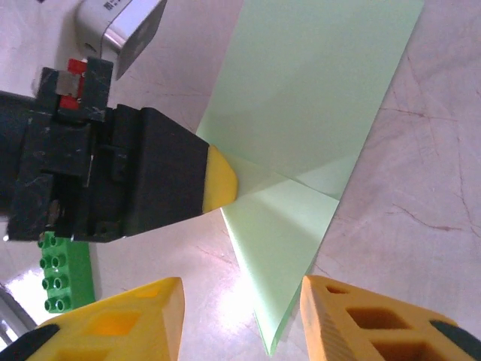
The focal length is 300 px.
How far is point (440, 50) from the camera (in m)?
0.136
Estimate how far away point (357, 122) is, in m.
0.152
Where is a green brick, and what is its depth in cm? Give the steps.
Pixel: (64, 271)
Opposite edges: (43, 273), (92, 268)
Span in the image = sqrt((92 - 43)^2 + (273 - 268)^2) = 49 px
Real span ≈ 3.7 cm
Distance from the camera = focal length * real span / span in the image = 300 * 3.7 / 49 = 22.7 cm
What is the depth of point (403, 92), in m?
0.143
